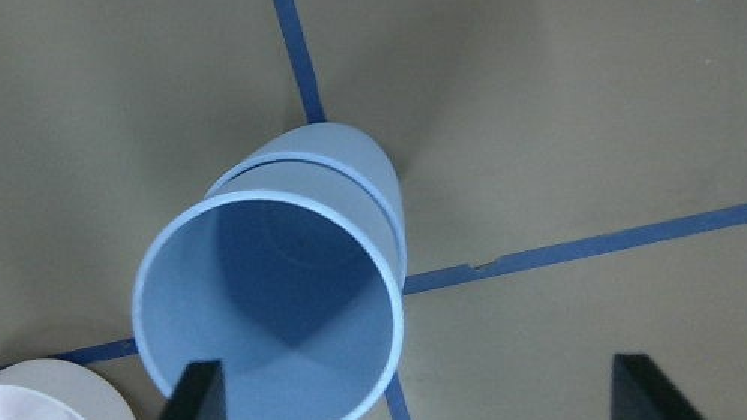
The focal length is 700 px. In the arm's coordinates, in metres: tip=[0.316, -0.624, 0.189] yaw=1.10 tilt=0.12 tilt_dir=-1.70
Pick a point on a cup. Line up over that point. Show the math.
Cup: at (275, 281)
Going straight down, the gripper lands at: (431, 185)
Offset right in the picture ≈ -0.068 m
Offset up in the picture ≈ -0.031 m
Picture right, in the arm's axes = (cos(yaw), sin(yaw)) = (cos(1.10), sin(1.10)) = (0.454, 0.891)
Picture up, in the arm's axes = (-sin(yaw), cos(yaw)) = (-0.891, 0.454)
Move = offset right × picture right + offset up × picture up = -0.068 × (0.454, 0.891) + (-0.031) × (-0.891, 0.454) = (-0.003, -0.075) m
Target = tip + move = (0.316, -0.624) + (-0.003, -0.075) = (0.313, -0.699) m
Length of the move = √((-0.003)² + (-0.075)²) = 0.075 m
Lined up to begin with (within 0.02 m)? 0.075 ≥ 0.02, so no
